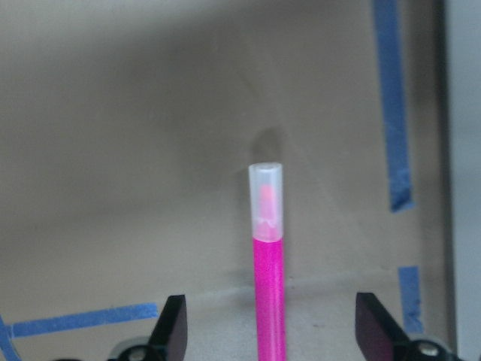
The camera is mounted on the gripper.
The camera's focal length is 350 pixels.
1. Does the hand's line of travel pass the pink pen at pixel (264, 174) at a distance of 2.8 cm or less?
No
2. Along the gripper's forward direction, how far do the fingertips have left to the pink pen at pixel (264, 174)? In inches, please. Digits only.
0.4
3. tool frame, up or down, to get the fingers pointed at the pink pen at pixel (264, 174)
up
